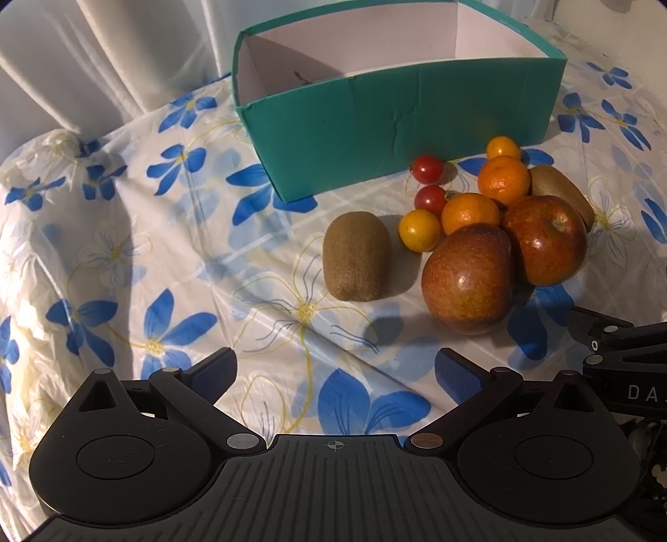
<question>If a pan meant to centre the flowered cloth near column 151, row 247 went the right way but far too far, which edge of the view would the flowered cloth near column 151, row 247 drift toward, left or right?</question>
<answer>right</answer>
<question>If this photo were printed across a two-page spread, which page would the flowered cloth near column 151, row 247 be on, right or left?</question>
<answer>left</answer>
